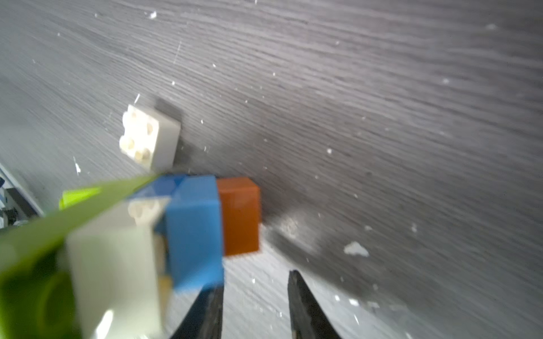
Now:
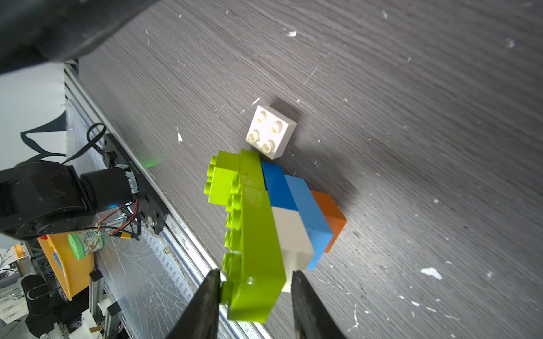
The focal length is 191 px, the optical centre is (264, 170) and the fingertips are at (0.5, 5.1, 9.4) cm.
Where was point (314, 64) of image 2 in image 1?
[177, 39]
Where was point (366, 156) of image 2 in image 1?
[249, 122]
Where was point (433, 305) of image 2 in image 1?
[373, 297]
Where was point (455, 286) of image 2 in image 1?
[386, 259]
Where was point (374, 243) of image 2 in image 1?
[286, 231]
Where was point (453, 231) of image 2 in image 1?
[359, 184]
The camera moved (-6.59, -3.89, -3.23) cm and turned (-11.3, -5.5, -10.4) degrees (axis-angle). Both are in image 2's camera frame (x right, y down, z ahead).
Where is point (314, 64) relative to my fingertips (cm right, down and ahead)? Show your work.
Match in image 1: (177, 39)
Lens distortion: small
Without the rotation = (177, 39) rotated by (11.3, 5.5, 10.4) degrees = (216, -34)
Shift in x = 216 − 314 = -98 px
Pixels from centre = 216 − 264 = -48 px
Depth = (focal length × move right − pixels from centre × move ahead) / shift = (191 × (-6.59) − (-48) × (-3.23)) / (-98) = (-1258.69 − 155.04) / (-98) = -1413.73 / (-98) = 14.4 cm
Right of the camera ≈ 3.8 cm
Down from the camera ≈ -7.4 cm
From the fingertips = (right, down, depth) − fingertips = (3.8, -7.4, 14.4) − (0.5, 5.1, 9.4) = (3.3, -12.5, 5.0) cm
Between the fingers? no
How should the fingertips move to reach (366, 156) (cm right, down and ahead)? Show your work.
Match in image 1: (249, 122)
Lens distortion: small
Without the rotation = (249, 122) rotated by (11.3, 5.5, 10.4) degrees = (280, 79)
Shift in x = 280 − 366 = -86 px
Pixels from centre = 280 − 264 = 16 px
Depth = (focal length × move right − pixels from centre × move ahead) / shift = (191 × (-6.59) − 16 × (-3.23)) / (-86) = (-1258.69 − (-51.68)) / (-86) = -1207.01 / (-86) = 14.0 cm
Right of the camera = (x − centre x) × depth / focal length = (366 − 264) × 14.0 / 191 = 7.5 cm
Down from the camera = (y − centre y) × depth / focal length = (156 − 170) × 14.0 / 191 = -1.0 cm
From the fingertips = (right, down, depth) − fingertips = (7.5, -1.0, 14.0) − (0.5, 5.1, 9.4) = (7.0, -6.1, 4.6) cm
Between the fingers? no
